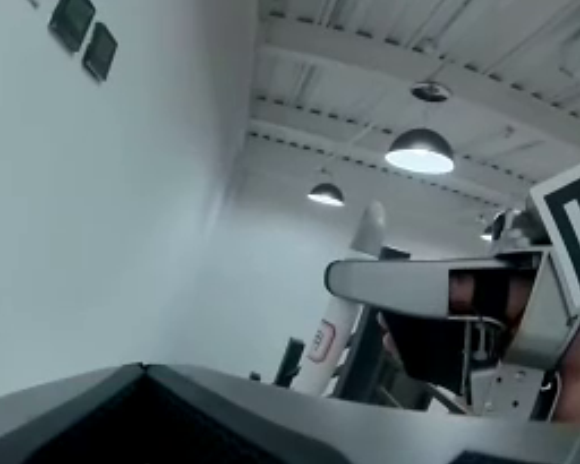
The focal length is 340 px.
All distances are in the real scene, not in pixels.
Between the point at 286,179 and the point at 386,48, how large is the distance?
2674mm

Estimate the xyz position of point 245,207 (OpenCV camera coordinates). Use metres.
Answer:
(-0.622, -0.358, 4.987)

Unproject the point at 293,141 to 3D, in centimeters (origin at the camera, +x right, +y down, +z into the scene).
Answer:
(8.5, -130.3, 500.6)

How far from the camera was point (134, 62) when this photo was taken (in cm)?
67.3

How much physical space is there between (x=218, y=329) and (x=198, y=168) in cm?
339.4

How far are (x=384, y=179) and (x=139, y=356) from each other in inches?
170.44

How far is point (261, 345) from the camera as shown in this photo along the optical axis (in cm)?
488.3

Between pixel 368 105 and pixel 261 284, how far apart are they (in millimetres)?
2712

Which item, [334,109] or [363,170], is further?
[363,170]

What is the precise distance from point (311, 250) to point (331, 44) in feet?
9.864

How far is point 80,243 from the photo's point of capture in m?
0.678

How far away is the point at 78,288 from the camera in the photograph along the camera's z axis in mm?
742

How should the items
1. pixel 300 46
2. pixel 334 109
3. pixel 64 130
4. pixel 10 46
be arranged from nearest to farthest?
pixel 10 46, pixel 64 130, pixel 300 46, pixel 334 109

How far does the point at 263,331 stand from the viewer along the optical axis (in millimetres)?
4901

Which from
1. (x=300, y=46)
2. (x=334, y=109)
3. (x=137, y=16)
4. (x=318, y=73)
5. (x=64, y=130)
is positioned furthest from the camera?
(x=334, y=109)

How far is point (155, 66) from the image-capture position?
81.2cm

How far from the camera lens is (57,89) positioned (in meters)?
0.418

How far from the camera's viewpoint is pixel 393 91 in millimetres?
3473

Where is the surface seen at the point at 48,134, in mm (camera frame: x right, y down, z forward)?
(-373, -154, 432)

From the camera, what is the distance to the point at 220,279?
4.851 metres

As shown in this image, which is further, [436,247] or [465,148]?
[436,247]

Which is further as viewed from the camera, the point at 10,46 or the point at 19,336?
the point at 19,336

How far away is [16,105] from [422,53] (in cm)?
308.0
